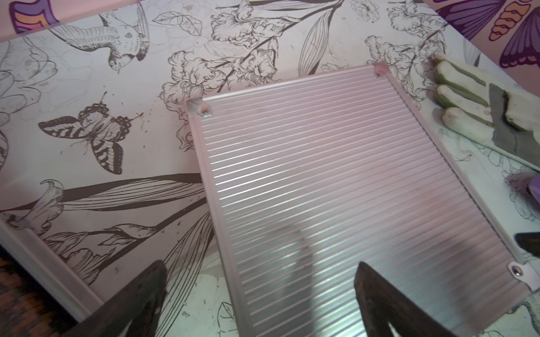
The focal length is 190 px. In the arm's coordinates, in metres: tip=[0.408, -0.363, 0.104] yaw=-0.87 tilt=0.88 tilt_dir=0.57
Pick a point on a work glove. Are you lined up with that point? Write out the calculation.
Work glove: pixel (473, 111)
Going straight down, the gripper lands at: (255, 268)
Error right in the picture ≈ 0.328 m
Error up in the picture ≈ 0.184 m
Picture right, in the arm's axes = (cos(yaw), sin(yaw)) = (cos(-0.87), sin(-0.87)) = (0.645, -0.764)
Picture up, in the arm's axes = (-sin(yaw), cos(yaw)) = (0.764, 0.645)
Move = error right × picture right + error up × picture up = 0.328 × (0.645, -0.764) + 0.184 × (0.764, 0.645) = (0.352, -0.132) m
New position = tip + move = (0.408, -0.363) + (0.352, -0.132) = (0.760, -0.495) m
Distance to move = √(0.352² + (-0.132)²) = 0.376 m
Lined up (within 0.02 m)? 0.376 ≥ 0.02, so no
